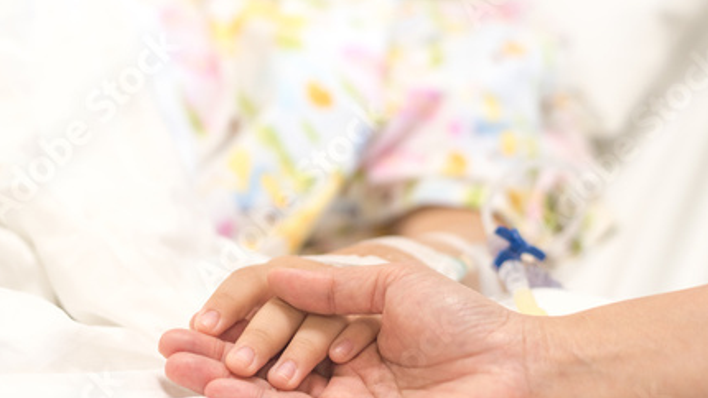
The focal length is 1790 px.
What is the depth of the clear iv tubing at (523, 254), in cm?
94.6
